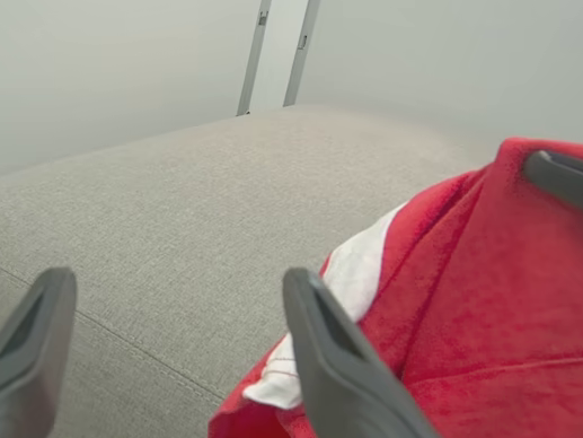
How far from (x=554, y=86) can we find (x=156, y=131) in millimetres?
896

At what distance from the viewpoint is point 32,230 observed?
43.0 cm

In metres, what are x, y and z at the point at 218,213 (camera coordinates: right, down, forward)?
(-0.067, -0.004, 0.506)

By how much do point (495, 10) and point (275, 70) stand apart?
1.857 feet

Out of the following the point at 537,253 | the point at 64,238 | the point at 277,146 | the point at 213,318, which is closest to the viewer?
the point at 537,253

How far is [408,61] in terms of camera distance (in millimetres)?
1434

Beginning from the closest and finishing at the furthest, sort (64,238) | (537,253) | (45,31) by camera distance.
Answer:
(537,253), (64,238), (45,31)

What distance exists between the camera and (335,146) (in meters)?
0.803

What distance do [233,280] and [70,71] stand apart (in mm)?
671

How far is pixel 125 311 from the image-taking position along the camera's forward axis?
0.373m

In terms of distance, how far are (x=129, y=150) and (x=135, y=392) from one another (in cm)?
37.9

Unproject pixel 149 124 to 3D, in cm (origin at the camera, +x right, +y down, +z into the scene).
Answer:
(-31.3, -21.0, 119.7)

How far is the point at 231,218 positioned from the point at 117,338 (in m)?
0.176

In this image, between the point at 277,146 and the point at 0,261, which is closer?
the point at 0,261

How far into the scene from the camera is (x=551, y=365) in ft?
0.568

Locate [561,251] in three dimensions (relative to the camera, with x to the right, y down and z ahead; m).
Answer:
(0.080, 0.010, 0.178)

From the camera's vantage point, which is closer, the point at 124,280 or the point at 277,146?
the point at 124,280

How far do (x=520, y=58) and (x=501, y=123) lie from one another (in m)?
0.149

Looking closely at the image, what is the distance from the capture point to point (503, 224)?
0.185m

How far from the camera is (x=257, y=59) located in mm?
1585

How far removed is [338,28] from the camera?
1.490 metres

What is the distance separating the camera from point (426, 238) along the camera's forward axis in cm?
19.7

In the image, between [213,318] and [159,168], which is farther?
[159,168]
